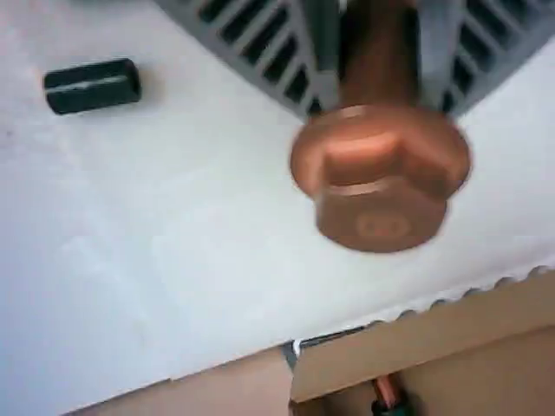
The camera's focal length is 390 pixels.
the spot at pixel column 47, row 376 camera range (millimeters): 304
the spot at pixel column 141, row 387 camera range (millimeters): 307
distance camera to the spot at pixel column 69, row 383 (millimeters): 305
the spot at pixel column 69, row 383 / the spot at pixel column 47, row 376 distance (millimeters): 18
